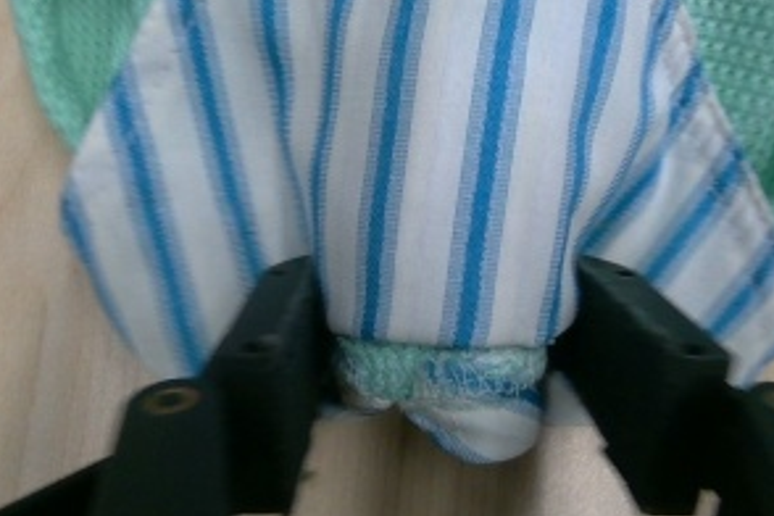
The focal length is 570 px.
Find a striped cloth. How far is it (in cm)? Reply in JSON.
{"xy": [427, 119], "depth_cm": 7.4}
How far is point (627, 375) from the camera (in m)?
0.073
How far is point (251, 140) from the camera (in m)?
0.090
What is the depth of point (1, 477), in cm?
10.8
